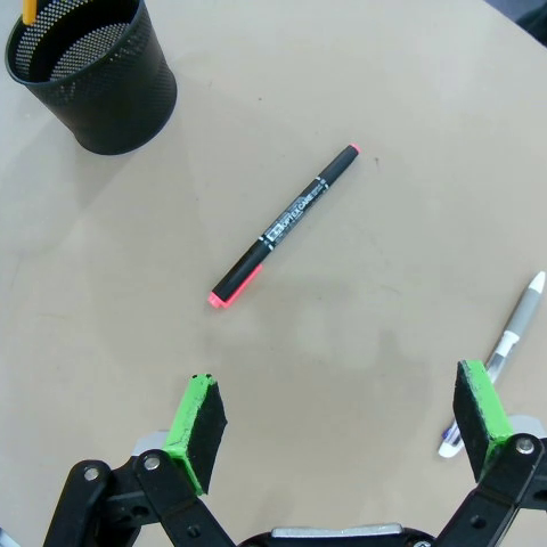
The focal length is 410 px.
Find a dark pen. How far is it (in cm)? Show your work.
Position in the image: (285, 225)
Opposite edges: (212, 306), (355, 147)
Apparent size = sqrt((355 - 212)^2 + (306 - 147)^2) = 214 px
Real size: about 13.0 cm
Distance from the camera = focal length * real size / apparent size = 410 * 13.0 / 214 = 24.9 cm
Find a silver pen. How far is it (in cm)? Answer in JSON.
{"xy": [501, 348], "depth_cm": 25.5}
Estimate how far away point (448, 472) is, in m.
0.251
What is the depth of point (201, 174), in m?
0.246
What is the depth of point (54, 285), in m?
0.226
